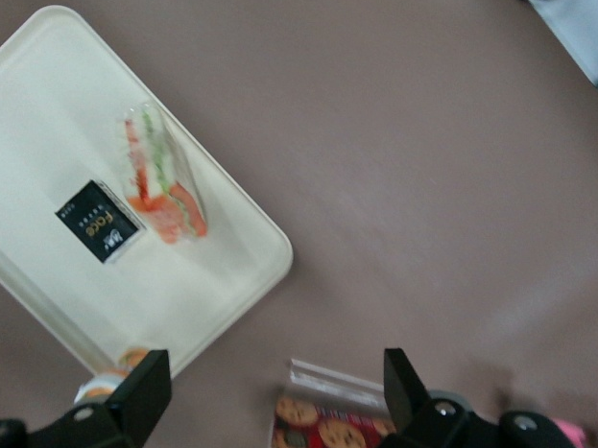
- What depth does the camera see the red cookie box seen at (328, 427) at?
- 36.8 cm
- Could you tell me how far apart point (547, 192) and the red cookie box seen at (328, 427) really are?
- 35.1 cm
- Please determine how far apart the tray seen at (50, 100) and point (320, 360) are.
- 41.7 cm
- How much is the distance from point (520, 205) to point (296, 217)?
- 25.5 cm
